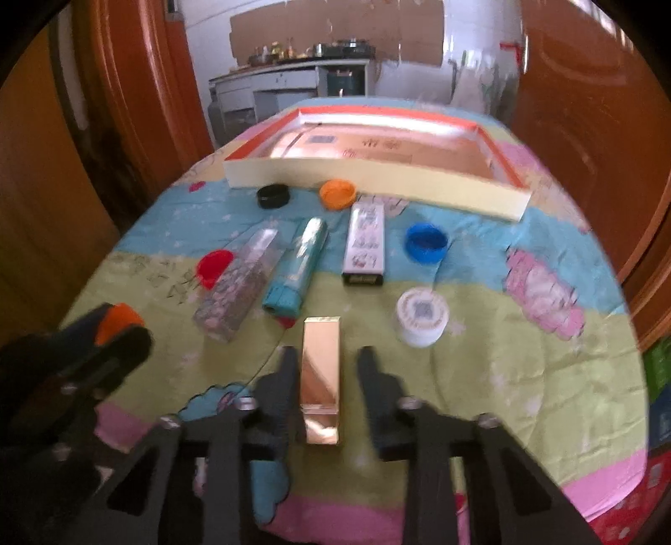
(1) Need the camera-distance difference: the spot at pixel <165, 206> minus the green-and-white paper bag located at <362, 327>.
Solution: I can't see the green-and-white paper bag here.
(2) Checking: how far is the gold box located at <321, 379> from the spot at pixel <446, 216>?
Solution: About 16.5 centimeters apart.
